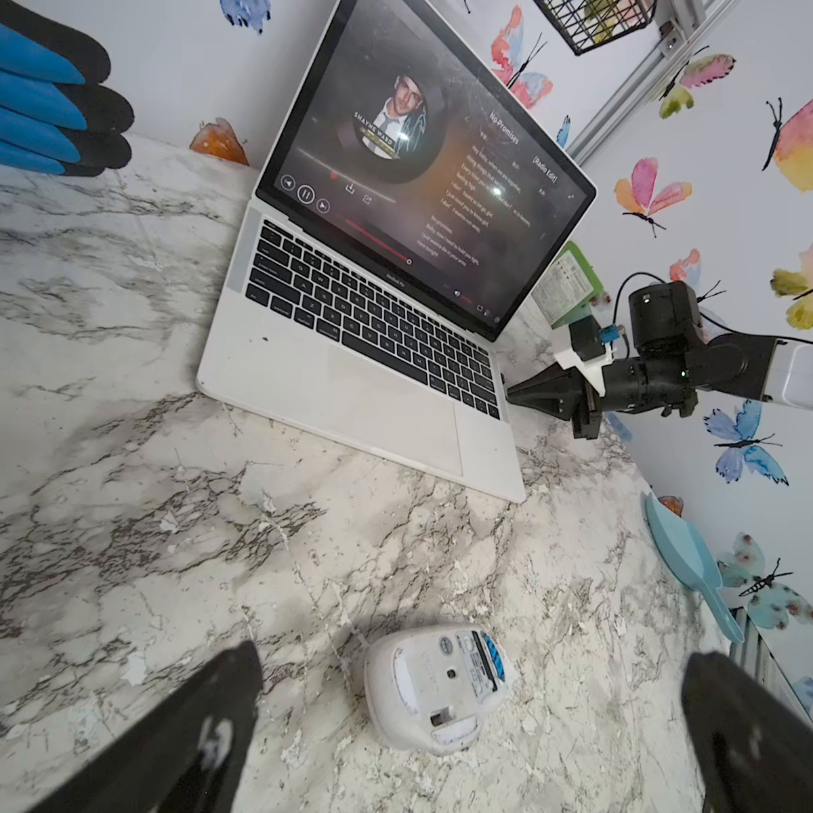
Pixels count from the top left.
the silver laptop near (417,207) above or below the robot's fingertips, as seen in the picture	Above
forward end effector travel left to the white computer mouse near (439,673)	116 millimetres
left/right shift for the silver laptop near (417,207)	53 millimetres left
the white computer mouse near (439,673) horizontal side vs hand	Left
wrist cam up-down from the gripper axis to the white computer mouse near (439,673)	165 millimetres down
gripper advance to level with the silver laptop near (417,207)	430 millimetres
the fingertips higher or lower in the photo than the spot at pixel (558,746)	Higher
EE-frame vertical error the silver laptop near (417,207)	55 millimetres up
